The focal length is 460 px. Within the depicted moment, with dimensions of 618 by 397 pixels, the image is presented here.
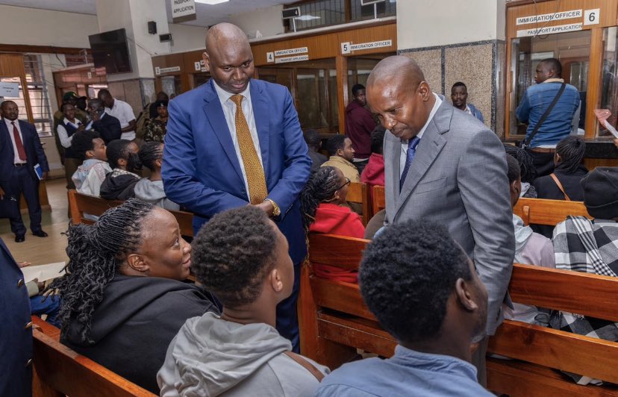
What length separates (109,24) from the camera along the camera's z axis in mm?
9102

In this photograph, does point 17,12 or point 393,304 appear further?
point 17,12

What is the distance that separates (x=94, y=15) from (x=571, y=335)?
14729 mm

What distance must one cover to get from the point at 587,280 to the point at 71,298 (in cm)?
170

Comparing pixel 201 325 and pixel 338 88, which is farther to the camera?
pixel 338 88

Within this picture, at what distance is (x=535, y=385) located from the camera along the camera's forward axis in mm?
1839

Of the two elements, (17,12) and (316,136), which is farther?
(17,12)

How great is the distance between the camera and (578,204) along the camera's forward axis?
8.39 feet

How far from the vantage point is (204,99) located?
2.13 m

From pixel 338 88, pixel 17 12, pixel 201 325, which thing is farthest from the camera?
pixel 17 12

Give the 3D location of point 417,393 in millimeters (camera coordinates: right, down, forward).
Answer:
(188, 338, 801)

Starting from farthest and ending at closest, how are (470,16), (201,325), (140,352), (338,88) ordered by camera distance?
(338,88) → (470,16) → (140,352) → (201,325)

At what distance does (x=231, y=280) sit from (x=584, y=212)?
220cm

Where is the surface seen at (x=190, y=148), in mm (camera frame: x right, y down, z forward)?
(-540, -230, 2111)

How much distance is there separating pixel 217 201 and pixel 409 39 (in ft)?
15.4

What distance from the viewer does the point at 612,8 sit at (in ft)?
16.1

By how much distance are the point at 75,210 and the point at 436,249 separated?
3908 mm

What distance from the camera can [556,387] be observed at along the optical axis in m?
1.78

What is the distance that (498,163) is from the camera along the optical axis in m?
1.47

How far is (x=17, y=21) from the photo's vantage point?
11695 mm

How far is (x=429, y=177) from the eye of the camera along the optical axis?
1.57 meters

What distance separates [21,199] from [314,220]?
298 inches

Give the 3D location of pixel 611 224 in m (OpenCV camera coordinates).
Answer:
(1.19, 0.10, 1.82)
